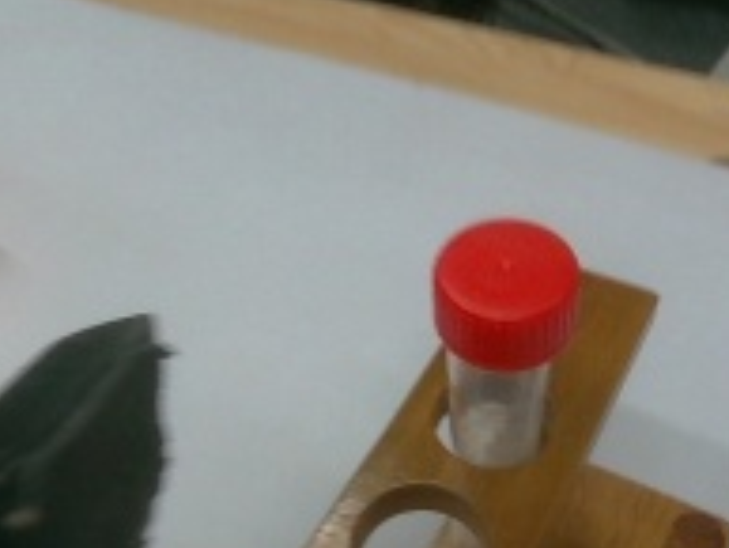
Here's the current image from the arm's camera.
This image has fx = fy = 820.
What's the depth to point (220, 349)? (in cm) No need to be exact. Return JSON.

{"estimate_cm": 29}

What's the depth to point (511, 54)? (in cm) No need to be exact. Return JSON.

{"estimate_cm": 45}

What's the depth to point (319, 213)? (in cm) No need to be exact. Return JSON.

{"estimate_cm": 34}

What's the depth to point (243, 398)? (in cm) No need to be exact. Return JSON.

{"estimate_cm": 27}

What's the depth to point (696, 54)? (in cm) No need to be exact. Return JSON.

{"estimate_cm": 161}

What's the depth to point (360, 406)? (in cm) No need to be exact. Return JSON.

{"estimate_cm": 26}

